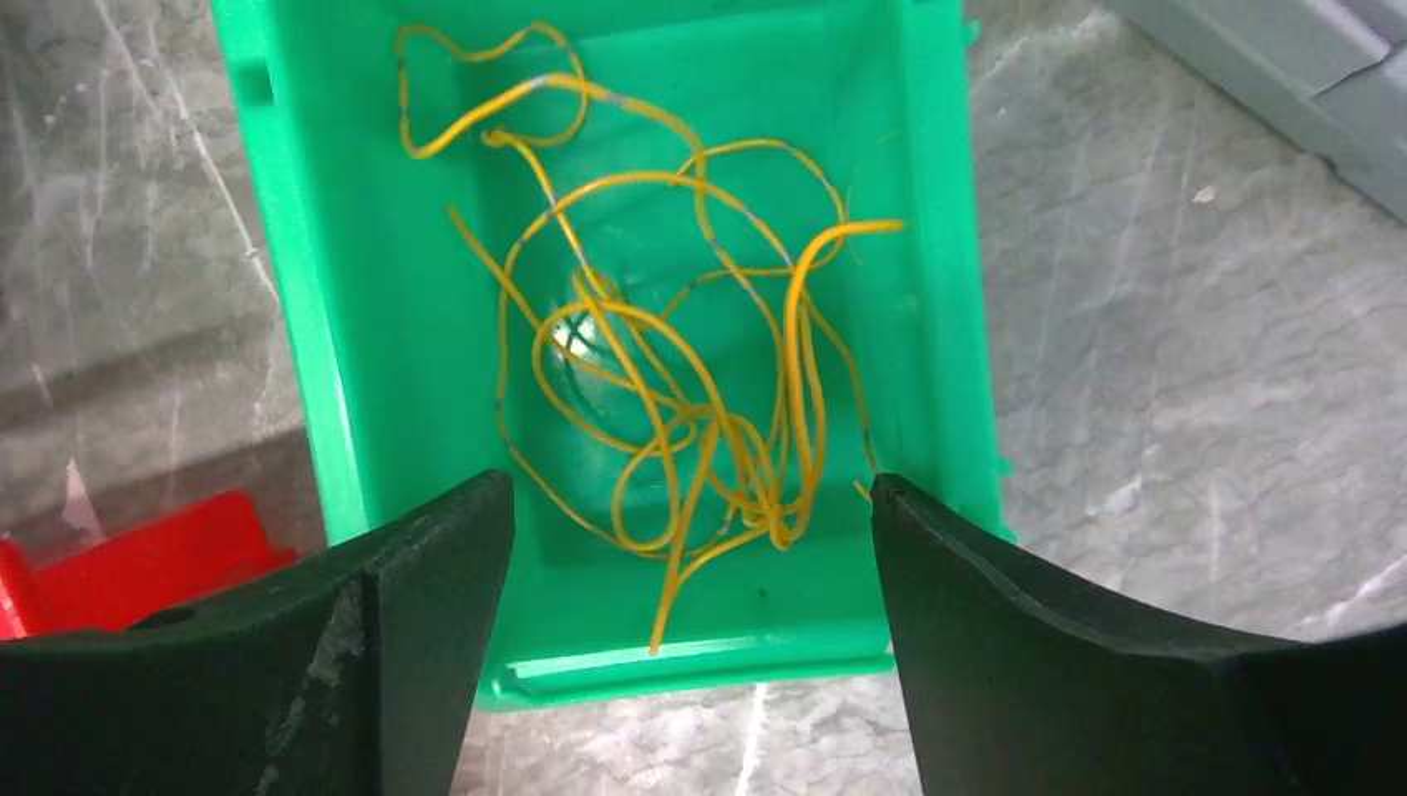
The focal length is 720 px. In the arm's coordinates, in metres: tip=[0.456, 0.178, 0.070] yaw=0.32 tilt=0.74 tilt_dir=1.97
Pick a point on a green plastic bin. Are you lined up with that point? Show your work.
Green plastic bin: pixel (833, 75)
Going straight down, the gripper lands at: (707, 443)
Offset right in the picture ≈ 0.032 m
Offset up in the picture ≈ 0.096 m
Picture right, in the arm's axes = (cos(yaw), sin(yaw)) = (cos(0.32), sin(0.32)) = (0.949, 0.315)
Picture up, in the arm's axes = (-sin(yaw), cos(yaw)) = (-0.315, 0.949)
Move = offset right × picture right + offset up × picture up = 0.032 × (0.949, 0.315) + 0.096 × (-0.315, 0.949) = (0.000, 0.101) m
Target = tip + move = (0.456, 0.178) + (0.000, 0.101) = (0.456, 0.279) m
Distance to move = √(0.000² + 0.101²) = 0.101 m
Lined up (within 0.02 m)? 0.101 ≥ 0.02, so no
